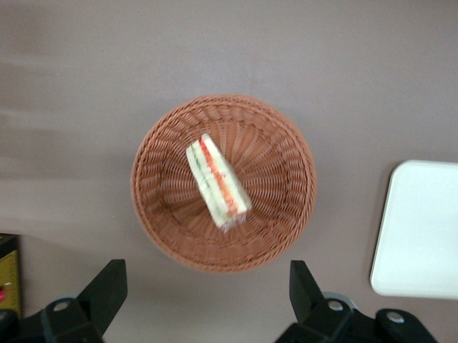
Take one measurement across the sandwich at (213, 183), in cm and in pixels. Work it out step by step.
Physical size ≈ 5.4 cm
Edge pixels: (200, 191), (232, 172)
Size in the image = √((232 - 200)² + (191 - 172)²) = 37 px
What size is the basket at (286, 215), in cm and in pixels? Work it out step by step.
Physical size ≈ 29.1 cm
Edge pixels: (132, 184), (316, 184)
Size in the image = 316 - 132 = 184 px
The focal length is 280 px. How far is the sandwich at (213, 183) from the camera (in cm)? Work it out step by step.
Distance = focal length · physical size / size in the image = 280 · 5.4 / 37 = 40.9 cm
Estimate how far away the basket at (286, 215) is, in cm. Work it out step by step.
Distance = focal length · physical size / size in the image = 280 · 29.1 / 184 = 44.3 cm
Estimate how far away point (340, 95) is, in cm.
46.7
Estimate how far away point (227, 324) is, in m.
0.556
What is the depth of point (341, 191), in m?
0.504
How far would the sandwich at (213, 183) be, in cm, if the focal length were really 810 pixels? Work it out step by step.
Distance = focal length · physical size / size in the image = 810 · 5.4 / 37 = 118.2 cm
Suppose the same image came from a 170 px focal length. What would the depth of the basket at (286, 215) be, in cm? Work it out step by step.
Distance = focal length · physical size / size in the image = 170 · 29.1 / 184 = 26.9 cm
